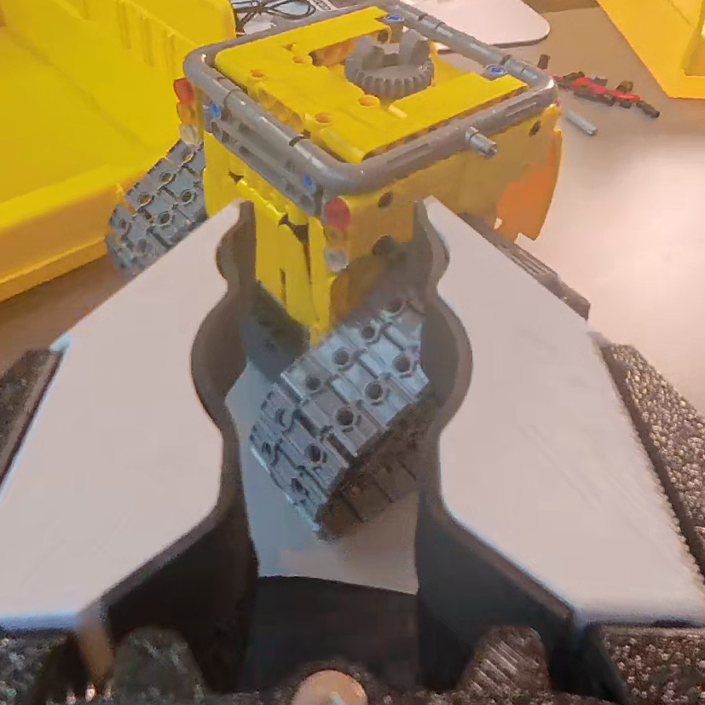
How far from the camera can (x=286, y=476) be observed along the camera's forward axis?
218 millimetres

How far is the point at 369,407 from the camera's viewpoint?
0.673ft

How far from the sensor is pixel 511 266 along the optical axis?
112 mm

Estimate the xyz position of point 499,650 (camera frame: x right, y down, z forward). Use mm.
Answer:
(13, 25, 63)

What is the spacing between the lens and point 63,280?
30.3 centimetres

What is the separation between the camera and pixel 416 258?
21.3 centimetres

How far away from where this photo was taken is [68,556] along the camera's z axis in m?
0.07

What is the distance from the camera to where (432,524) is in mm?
75

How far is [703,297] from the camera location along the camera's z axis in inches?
12.49

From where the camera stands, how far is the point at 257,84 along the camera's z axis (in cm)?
20.0
